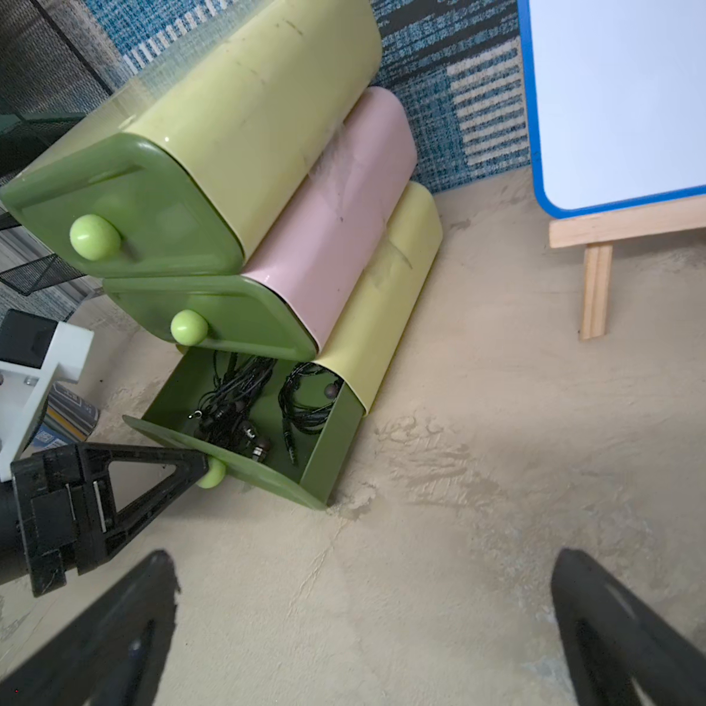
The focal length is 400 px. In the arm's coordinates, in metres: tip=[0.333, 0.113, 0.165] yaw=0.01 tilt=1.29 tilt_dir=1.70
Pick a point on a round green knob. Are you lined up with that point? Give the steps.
Round green knob: at (212, 476)
Spot straight below the gripper: (491, 686)
Error right in the image ~ -0.176 m
Error up in the image ~ 0.121 m
Image right, in the arm's axes = (cos(yaw), sin(yaw)) = (cos(0.01), sin(0.01)) = (1.000, 0.010)
Image up, in the arm's axes = (-sin(yaw), cos(yaw)) = (-0.010, 1.000)
Move = error right * image right + error up * image up = -0.176 * (1.000, 0.010) + 0.121 * (-0.010, 1.000) = (-0.177, 0.119) m
Goal = tip + move = (0.333, 0.113) + (-0.177, 0.119) = (0.156, 0.232) m
Length of the move = sqrt((-0.177)**2 + 0.119**2) = 0.213 m
Lined up (within 0.02 m)? 0.213 >= 0.02, so no
